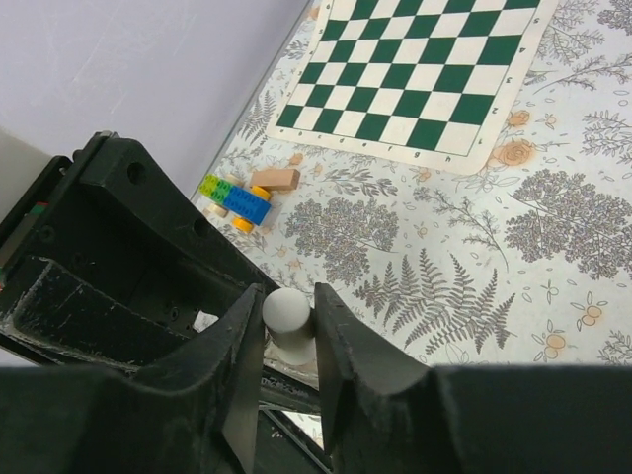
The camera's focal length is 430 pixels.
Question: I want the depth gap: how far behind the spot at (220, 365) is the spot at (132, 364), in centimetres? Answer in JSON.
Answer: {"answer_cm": 5.1}

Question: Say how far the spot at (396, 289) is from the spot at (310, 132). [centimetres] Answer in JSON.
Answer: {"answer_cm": 26.2}

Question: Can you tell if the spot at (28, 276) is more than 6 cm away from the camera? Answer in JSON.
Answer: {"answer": true}

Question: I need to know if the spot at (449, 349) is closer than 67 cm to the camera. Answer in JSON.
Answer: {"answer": true}

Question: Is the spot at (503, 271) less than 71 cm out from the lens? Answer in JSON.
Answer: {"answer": true}

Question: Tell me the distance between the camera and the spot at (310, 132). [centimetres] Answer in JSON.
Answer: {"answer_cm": 58.9}

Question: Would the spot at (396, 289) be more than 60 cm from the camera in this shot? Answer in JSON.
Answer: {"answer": false}

